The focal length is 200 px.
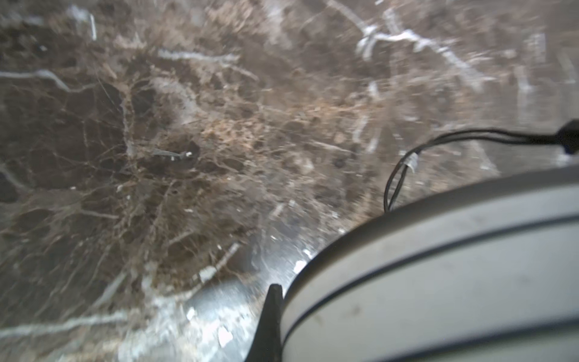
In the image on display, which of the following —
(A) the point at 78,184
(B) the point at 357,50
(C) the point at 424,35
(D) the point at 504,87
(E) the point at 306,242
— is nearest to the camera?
(A) the point at 78,184

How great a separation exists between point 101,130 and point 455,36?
0.32 m

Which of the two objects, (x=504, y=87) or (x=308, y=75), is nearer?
(x=308, y=75)

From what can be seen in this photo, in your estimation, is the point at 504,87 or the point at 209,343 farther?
the point at 504,87

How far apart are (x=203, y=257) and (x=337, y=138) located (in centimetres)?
12.5

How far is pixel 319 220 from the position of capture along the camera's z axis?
154 mm

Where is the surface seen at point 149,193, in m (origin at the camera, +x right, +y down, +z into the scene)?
(-0.080, 0.007, 0.118)

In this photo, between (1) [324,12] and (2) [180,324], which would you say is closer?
(2) [180,324]

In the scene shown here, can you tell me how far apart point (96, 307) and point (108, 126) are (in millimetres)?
92

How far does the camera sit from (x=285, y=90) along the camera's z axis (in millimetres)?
148

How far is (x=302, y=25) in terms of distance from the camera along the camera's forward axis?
155mm

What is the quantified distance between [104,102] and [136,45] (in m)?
0.04

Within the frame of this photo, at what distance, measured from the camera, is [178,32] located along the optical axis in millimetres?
126

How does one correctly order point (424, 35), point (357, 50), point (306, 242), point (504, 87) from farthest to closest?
point (504, 87), point (424, 35), point (357, 50), point (306, 242)

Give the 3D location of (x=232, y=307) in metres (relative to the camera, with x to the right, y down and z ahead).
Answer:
(-0.036, 0.077, 0.131)

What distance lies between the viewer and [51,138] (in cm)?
10.5

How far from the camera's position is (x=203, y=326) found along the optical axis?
0.12 metres

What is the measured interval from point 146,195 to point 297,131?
10.4 cm

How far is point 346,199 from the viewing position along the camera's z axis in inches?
6.39

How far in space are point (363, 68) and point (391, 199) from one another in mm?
108

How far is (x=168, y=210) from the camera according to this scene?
12.1 cm

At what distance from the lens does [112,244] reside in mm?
112

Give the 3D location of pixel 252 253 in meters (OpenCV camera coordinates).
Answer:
(-0.023, 0.046, 0.137)
